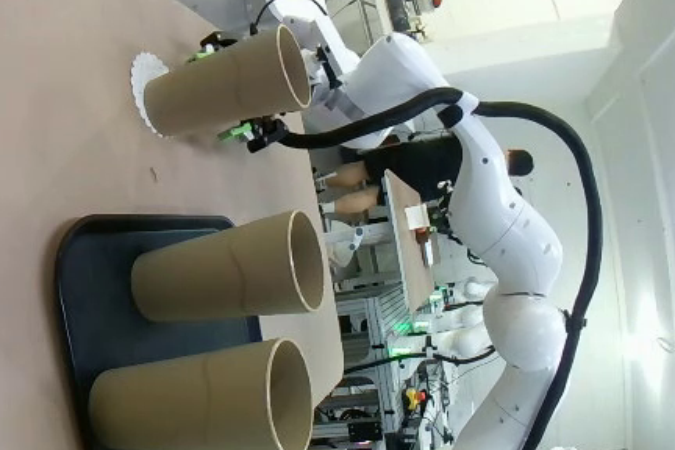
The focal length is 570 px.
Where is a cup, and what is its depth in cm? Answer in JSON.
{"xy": [238, 400], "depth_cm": 36.2}
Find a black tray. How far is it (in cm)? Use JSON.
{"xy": [107, 335], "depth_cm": 45.8}
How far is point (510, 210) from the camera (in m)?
0.669
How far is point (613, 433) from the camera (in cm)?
373.5
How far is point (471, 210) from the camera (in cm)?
68.1
